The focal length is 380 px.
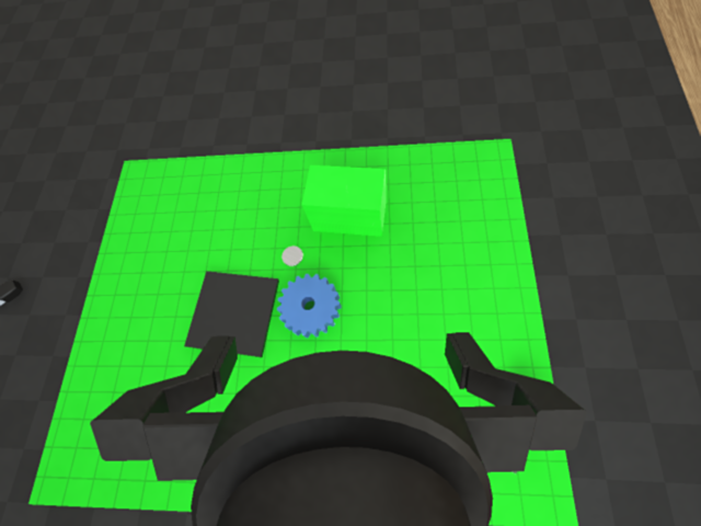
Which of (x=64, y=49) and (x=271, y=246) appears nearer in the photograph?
(x=271, y=246)

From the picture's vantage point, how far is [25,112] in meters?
0.48

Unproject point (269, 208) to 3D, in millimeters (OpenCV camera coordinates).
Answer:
(-82, -56, 385)

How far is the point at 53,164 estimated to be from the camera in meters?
0.44

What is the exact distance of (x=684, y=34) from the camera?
1.38 metres

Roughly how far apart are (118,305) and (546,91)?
0.49 metres

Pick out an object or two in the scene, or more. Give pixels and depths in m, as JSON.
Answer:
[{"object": "gear", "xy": [311, 317], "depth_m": 0.324}, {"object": "plug", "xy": [9, 290], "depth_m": 0.371}, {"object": "coin", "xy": [292, 255], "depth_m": 0.360}, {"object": "tile", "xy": [233, 311], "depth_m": 0.343}, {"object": "block", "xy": [345, 199], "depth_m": 0.320}]

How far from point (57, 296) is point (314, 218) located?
27.3 centimetres

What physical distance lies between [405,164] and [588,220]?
179mm

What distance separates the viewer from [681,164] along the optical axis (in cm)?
35.6

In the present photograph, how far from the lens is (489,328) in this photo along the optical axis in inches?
12.54

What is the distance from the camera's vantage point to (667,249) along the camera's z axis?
0.33 meters

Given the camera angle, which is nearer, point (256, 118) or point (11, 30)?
point (256, 118)

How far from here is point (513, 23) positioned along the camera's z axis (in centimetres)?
44.5

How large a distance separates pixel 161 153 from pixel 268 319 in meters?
0.24

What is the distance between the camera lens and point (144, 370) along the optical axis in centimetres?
33.7

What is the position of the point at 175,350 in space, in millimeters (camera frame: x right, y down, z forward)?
(-158, 79, 341)

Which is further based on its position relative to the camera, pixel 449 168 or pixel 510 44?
pixel 510 44
